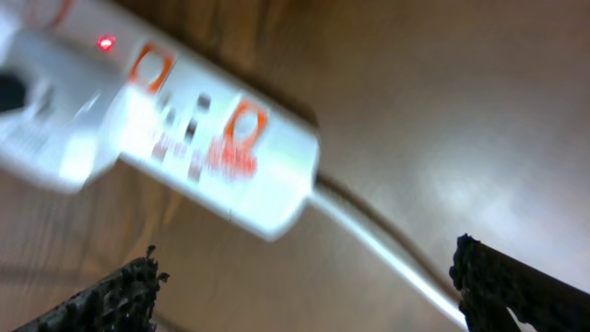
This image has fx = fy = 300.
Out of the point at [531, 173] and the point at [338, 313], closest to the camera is the point at [531, 173].
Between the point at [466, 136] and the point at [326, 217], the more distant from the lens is the point at [326, 217].
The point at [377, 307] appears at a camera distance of 23.8 centimetres.
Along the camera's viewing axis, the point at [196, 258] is 24.5 centimetres out.
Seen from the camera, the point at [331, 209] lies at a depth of 19.8 centimetres.
